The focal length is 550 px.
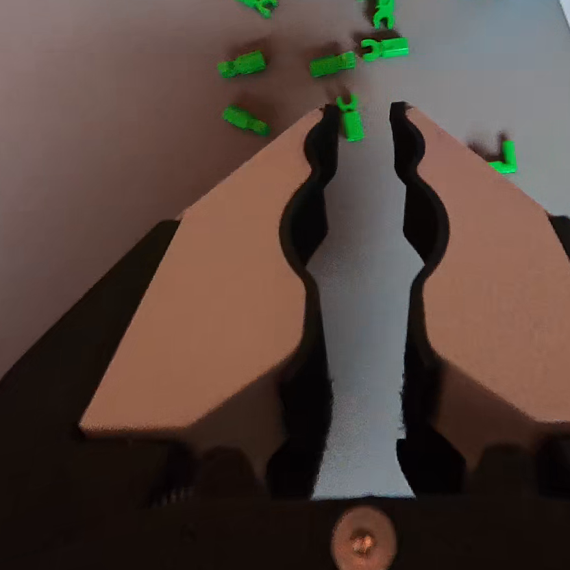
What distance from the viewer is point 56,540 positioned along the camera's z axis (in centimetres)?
6.5

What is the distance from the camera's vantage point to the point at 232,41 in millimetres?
165

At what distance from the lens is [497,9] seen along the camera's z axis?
0.505 ft

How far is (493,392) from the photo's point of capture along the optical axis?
0.225ft

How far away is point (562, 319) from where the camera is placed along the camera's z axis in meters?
0.07

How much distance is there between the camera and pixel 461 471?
16.9 cm

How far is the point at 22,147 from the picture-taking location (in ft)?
0.57

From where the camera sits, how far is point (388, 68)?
0.525 ft
